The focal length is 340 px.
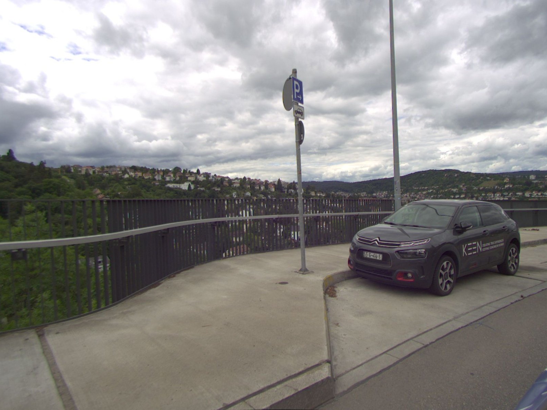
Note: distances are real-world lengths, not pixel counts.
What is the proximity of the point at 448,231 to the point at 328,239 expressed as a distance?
4.47m

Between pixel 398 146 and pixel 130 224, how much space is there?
9.99 m

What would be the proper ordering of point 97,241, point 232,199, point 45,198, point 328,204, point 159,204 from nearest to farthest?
1. point 45,198
2. point 97,241
3. point 159,204
4. point 232,199
5. point 328,204

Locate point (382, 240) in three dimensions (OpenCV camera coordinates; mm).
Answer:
(1780, 554, 5484)

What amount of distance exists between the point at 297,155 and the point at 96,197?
131 inches

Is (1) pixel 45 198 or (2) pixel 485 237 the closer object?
(1) pixel 45 198

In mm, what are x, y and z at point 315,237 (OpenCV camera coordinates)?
(1190, 870, 9539)

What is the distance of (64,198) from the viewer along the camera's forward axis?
3.93 metres

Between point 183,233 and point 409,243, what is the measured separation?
13.1 ft

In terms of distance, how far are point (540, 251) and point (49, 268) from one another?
13.6 metres

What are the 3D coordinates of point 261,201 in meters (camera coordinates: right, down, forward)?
(-0.29, -0.08, 8.48)

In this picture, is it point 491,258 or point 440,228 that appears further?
point 491,258

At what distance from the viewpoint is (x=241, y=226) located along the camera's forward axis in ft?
26.8

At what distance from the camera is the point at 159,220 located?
5.65m

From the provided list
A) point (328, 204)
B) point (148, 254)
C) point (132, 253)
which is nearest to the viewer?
point (132, 253)

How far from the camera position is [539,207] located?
16541mm

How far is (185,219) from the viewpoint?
20.6ft

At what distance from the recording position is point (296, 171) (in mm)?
6215

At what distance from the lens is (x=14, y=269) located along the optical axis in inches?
336

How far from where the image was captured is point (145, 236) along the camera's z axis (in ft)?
16.9

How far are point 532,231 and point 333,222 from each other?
364 inches

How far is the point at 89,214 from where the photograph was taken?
4.00 metres
